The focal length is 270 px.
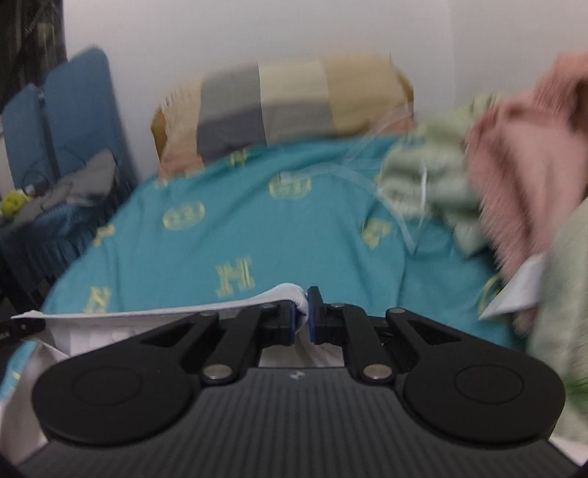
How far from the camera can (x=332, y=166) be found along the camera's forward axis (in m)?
0.501

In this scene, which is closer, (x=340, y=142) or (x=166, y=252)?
(x=166, y=252)

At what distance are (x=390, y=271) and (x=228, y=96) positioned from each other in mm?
596

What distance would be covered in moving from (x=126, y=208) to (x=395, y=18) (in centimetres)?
97.6

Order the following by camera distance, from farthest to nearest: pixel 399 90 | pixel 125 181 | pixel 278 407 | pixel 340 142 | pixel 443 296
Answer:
pixel 125 181 > pixel 399 90 > pixel 340 142 > pixel 443 296 > pixel 278 407

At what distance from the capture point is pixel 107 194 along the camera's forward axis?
2.189ft

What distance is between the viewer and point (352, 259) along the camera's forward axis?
0.281 m

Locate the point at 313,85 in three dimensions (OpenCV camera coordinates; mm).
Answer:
(36, -360, 623)

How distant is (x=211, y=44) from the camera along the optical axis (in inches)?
28.06

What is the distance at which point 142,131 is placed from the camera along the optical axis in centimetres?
85.1

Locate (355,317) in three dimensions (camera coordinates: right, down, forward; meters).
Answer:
(0.019, 0.030, 0.090)

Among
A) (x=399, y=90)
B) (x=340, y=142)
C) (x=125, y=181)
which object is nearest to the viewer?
(x=340, y=142)

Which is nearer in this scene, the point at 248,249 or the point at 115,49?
the point at 248,249

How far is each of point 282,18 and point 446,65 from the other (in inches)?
23.69

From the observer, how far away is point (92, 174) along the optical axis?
693 millimetres

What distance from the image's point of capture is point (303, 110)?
60.8 cm

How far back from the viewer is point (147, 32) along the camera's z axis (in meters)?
0.659

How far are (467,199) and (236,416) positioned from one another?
0.305m

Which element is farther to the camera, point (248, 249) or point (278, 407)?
point (248, 249)

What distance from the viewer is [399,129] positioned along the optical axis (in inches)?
23.82

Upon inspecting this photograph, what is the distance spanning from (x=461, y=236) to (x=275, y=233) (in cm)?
23.0

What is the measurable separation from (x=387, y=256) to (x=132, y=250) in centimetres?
34.6

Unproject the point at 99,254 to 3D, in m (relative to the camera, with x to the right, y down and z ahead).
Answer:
(-0.323, 0.041, 0.357)
